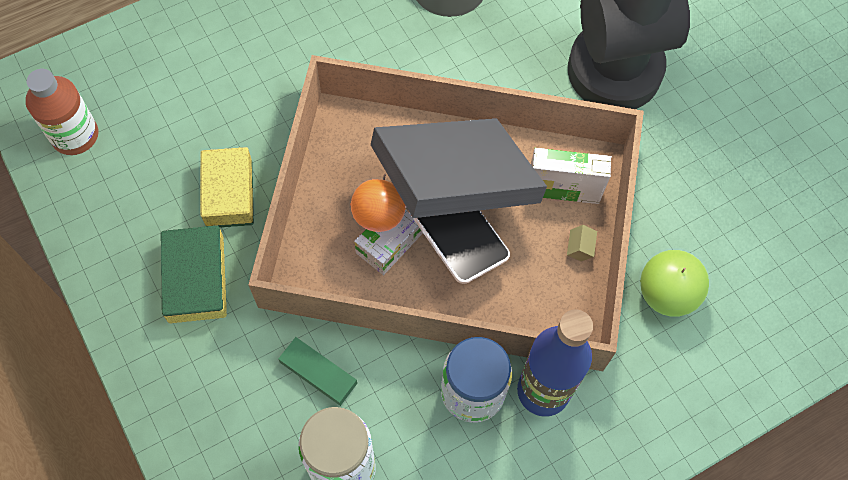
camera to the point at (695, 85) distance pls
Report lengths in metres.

Approximately 1.262 metres

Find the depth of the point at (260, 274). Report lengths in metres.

Approximately 1.082 metres

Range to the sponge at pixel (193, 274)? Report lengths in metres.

Approximately 1.116 metres

